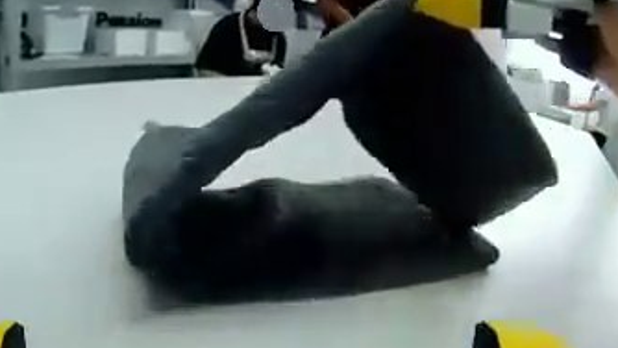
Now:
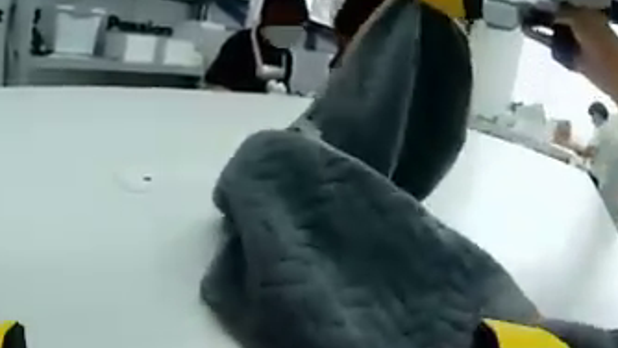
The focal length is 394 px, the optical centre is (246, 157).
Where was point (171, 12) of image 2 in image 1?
[158, 3]
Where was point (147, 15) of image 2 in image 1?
[135, 8]
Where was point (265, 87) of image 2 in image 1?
[260, 70]
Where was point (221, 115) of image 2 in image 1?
[211, 101]
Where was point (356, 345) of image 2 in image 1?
moved
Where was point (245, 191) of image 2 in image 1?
moved
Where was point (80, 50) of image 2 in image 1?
[70, 50]
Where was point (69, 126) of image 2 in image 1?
[58, 125]
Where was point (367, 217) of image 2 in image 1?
moved
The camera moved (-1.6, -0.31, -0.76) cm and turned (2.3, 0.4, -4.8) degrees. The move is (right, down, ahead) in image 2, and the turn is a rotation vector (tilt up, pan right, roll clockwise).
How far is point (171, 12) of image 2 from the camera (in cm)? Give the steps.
In image 1: (158, 3)
Lens distortion: too large to triangulate
Depth by eye: about 283.0 cm
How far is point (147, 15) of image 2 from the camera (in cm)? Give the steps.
In image 1: (135, 8)
Lens distortion: too large to triangulate
Depth by eye: about 270.6 cm
